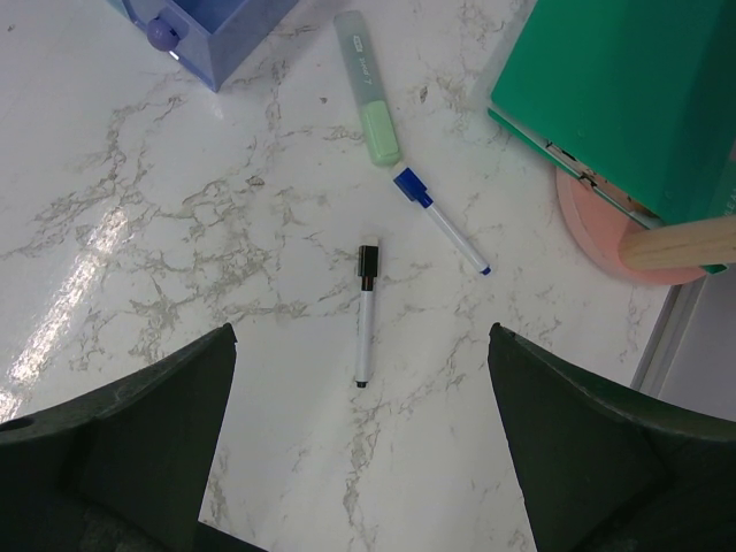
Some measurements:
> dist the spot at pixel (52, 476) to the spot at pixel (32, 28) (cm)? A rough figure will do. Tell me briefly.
About 36 cm.
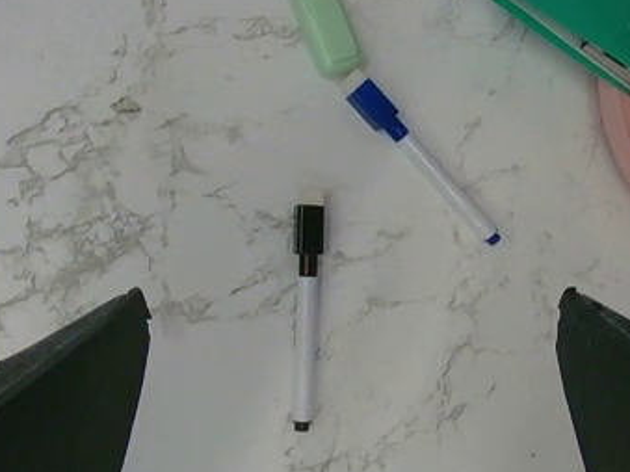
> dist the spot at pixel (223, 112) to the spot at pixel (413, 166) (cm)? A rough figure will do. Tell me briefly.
About 10 cm.
